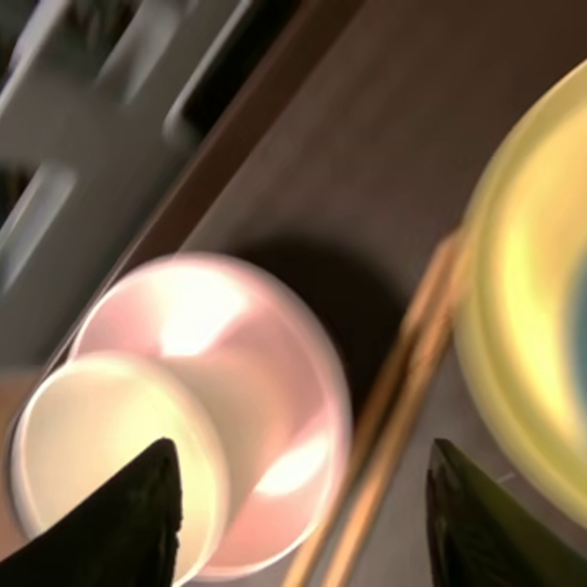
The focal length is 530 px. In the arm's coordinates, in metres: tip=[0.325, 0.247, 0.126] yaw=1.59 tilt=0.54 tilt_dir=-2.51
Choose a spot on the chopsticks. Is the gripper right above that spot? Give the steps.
Chopsticks: pixel (408, 375)
Spot straight below the gripper: (401, 377)
Offset right in the picture ~ 0.003 m
Offset up in the picture ~ 0.001 m
Picture right, in the arm's axes = (cos(yaw), sin(yaw)) = (cos(1.59), sin(1.59)) = (-0.019, 1.000)
Picture up, in the arm's axes = (-sin(yaw), cos(yaw)) = (-1.000, -0.019)
Move = offset right * picture right + offset up * picture up = 0.003 * (-0.019, 1.000) + 0.001 * (-1.000, -0.019) = (-0.001, 0.003) m
New position = tip + move = (0.325, 0.247) + (-0.001, 0.003) = (0.324, 0.250) m
Length of the move = sqrt((-0.001)**2 + 0.003**2) = 0.003 m
Lined up (within 0.02 m)? 0.003 < 0.02, so yes
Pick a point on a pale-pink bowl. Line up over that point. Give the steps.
Pale-pink bowl: pixel (268, 375)
Spot straight below the gripper: (401, 377)
Offset right in the picture ~ -0.041 m
Offset up in the picture ~ 0.005 m
Picture right, in the arm's axes = (cos(yaw), sin(yaw)) = (cos(1.59), sin(1.59)) = (-0.019, 1.000)
Picture up, in the arm's axes = (-sin(yaw), cos(yaw)) = (-1.000, -0.019)
Move = offset right * picture right + offset up * picture up = -0.041 * (-0.019, 1.000) + 0.005 * (-1.000, -0.019) = (-0.004, -0.041) m
New position = tip + move = (0.325, 0.247) + (-0.004, -0.041) = (0.321, 0.206) m
Length of the move = sqrt((-0.004)**2 + (-0.041)**2) = 0.041 m
Lined up already (within 0.02 m)? 0.041 >= 0.02, so no
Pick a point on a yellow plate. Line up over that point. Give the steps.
Yellow plate: pixel (516, 326)
Spot straight below the gripper: (401, 377)
Offset right in the picture ~ 0.044 m
Offset up in the picture ~ 0.022 m
Picture right, in the arm's axes = (cos(yaw), sin(yaw)) = (cos(1.59), sin(1.59)) = (-0.019, 1.000)
Picture up, in the arm's axes = (-sin(yaw), cos(yaw)) = (-1.000, -0.019)
Move = offset right * picture right + offset up * picture up = 0.044 * (-0.019, 1.000) + 0.022 * (-1.000, -0.019) = (-0.023, 0.044) m
New position = tip + move = (0.325, 0.247) + (-0.023, 0.044) = (0.302, 0.291) m
Length of the move = sqrt((-0.023)**2 + 0.044**2) = 0.050 m
Lined up already (within 0.02 m)? 0.050 >= 0.02, so no
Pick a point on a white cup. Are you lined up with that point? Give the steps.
White cup: pixel (106, 449)
Spot straight below the gripper: (401, 377)
Offset right in the picture ~ -0.082 m
Offset up in the picture ~ -0.016 m
Picture right, in the arm's axes = (cos(yaw), sin(yaw)) = (cos(1.59), sin(1.59)) = (-0.019, 1.000)
Picture up, in the arm's axes = (-sin(yaw), cos(yaw)) = (-1.000, -0.019)
Move = offset right * picture right + offset up * picture up = -0.082 * (-0.019, 1.000) + (-0.016) * (-1.000, -0.019) = (0.018, -0.082) m
New position = tip + move = (0.325, 0.247) + (0.018, -0.082) = (0.343, 0.165) m
Length of the move = sqrt(0.018**2 + (-0.082)**2) = 0.084 m
Lined up (within 0.02 m)? 0.084 >= 0.02, so no
